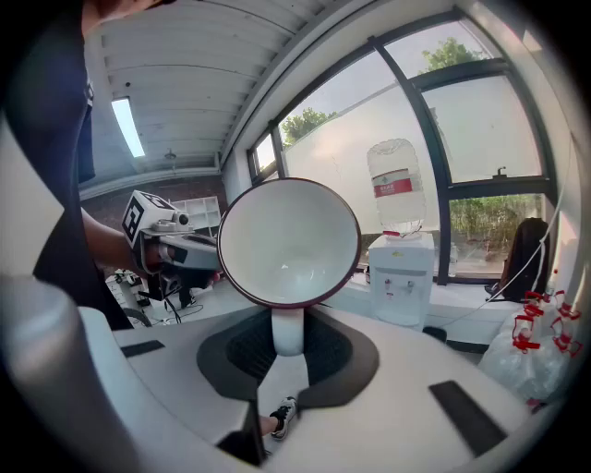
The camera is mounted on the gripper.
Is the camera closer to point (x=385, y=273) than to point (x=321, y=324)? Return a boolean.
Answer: False
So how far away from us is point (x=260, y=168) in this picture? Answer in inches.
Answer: 103.4
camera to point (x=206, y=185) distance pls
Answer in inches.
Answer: 122.3
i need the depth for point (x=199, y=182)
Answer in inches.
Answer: 117.5
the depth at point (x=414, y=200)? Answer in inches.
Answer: 19.4
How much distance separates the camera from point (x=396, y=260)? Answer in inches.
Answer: 21.7
